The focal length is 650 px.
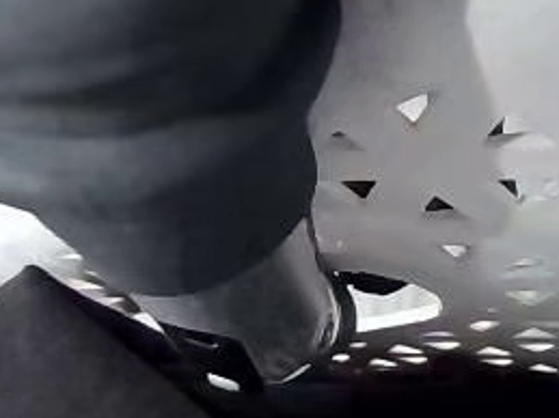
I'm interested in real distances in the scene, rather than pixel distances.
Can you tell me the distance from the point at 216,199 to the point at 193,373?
0.053 m

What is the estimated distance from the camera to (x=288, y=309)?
9.5cm

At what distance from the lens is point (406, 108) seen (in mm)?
77

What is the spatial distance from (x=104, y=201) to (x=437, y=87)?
37mm

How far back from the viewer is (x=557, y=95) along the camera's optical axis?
0.071 metres

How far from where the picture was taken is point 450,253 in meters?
0.104

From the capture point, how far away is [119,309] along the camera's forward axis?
123 mm

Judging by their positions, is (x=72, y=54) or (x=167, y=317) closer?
(x=72, y=54)

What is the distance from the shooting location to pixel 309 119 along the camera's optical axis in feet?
0.270

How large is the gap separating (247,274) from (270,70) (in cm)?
2.9

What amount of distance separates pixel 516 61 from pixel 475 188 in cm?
2.4

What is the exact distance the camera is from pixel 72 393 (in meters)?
0.114

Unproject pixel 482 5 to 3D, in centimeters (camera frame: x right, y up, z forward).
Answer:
(2.0, 2.0, 6.2)

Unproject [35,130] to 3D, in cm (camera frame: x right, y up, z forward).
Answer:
(-2.1, 0.7, 6.3)

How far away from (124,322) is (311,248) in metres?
0.044

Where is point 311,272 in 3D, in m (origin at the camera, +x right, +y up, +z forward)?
(0.005, -0.009, 0.095)

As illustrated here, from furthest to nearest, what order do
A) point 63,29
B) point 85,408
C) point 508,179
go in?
1. point 85,408
2. point 508,179
3. point 63,29

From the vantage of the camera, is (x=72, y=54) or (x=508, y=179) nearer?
(x=72, y=54)

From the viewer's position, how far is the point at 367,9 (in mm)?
67

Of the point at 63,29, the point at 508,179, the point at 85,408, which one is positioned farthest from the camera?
the point at 85,408

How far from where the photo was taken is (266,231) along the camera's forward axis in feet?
0.252

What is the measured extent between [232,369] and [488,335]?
5.9 centimetres
